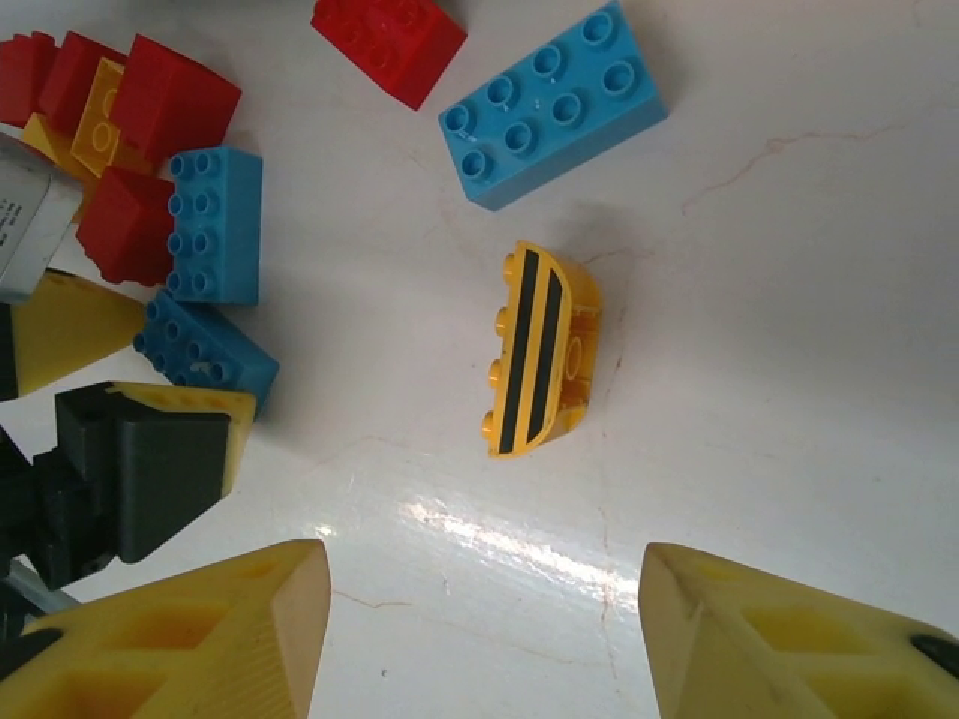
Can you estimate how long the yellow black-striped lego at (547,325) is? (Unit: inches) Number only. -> 2.1
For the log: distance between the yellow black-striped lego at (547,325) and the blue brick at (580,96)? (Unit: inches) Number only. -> 2.7
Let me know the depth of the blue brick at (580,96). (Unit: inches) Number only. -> 6.6
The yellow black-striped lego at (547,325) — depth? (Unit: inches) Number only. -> 6.4
